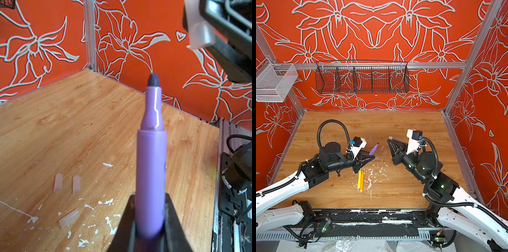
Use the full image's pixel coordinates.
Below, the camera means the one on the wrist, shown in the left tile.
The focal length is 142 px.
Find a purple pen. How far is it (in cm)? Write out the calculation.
Pixel: (151, 153)
Edge pixels: (136, 156), (166, 157)
Span in the image = √((166 − 136)² + (157 − 156)²) = 30 px
Real span ≈ 1.4 cm
Distance from the camera = focal length × real span ÷ span in the image = 142 × 1.4 ÷ 30 = 6.6 cm
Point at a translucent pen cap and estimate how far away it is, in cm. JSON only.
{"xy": [200, 32], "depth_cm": 8.8}
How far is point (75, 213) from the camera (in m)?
0.293
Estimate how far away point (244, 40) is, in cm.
8.6
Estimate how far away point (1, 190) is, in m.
0.301
